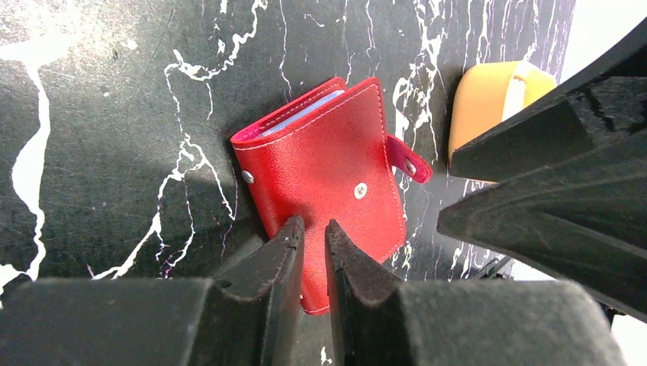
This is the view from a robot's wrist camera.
If I tell a helper to swap the credit card at [279, 127] with the pale whitish strip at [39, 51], in which direction would they carry the credit card at [279, 127] across the image, left or right?
Answer:
Left.
Trimming one side off the image so that the pale whitish strip stays in, which side goes, the left or right?
Answer:
Right.
